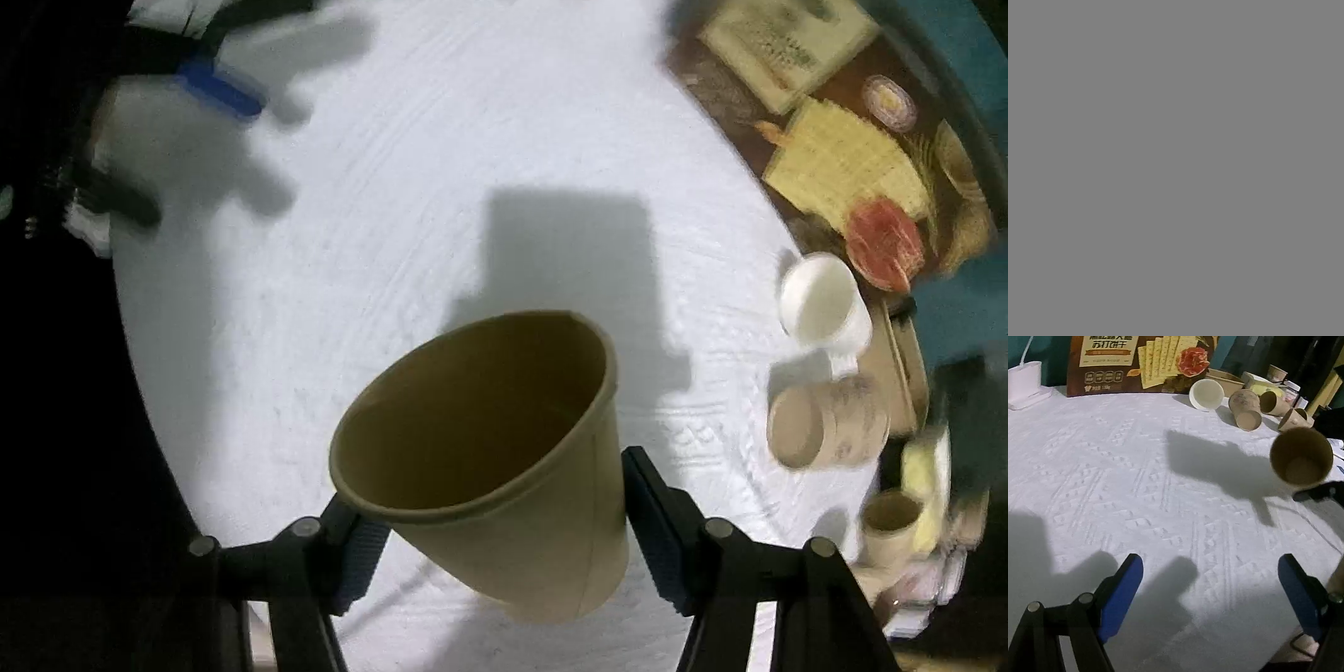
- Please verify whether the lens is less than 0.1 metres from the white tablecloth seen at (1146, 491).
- no
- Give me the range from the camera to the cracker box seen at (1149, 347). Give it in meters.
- 0.327 metres
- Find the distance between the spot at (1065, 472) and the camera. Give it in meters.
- 0.204 metres
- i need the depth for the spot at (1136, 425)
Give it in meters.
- 0.304 metres
